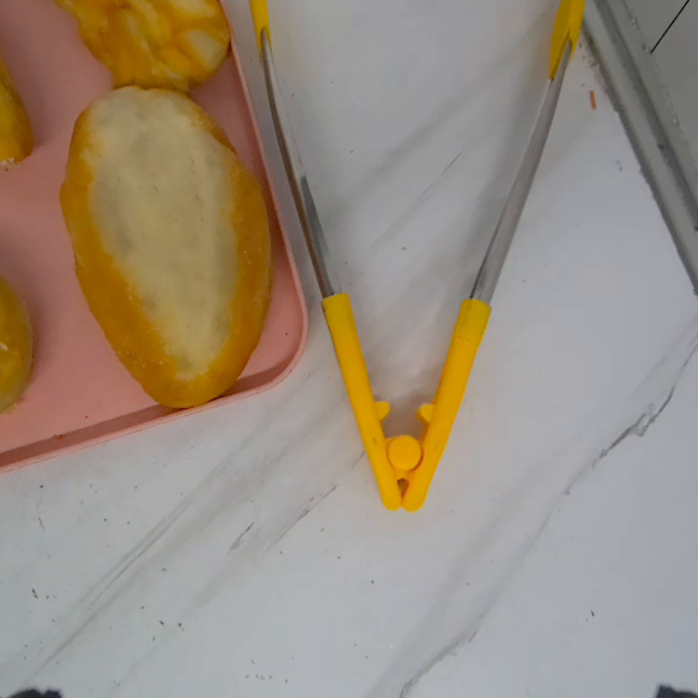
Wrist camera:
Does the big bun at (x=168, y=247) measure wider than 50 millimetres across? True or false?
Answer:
True.
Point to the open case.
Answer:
Not in frame.
